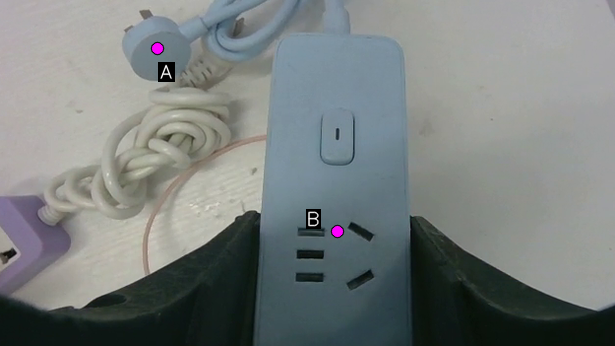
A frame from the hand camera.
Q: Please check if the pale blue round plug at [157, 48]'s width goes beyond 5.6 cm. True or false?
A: False.
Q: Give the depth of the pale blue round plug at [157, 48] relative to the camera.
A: Approx. 25.7 cm.
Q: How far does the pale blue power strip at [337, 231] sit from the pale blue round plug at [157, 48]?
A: Approx. 19.2 cm.
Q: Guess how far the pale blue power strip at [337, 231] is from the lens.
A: Approx. 12.8 cm.
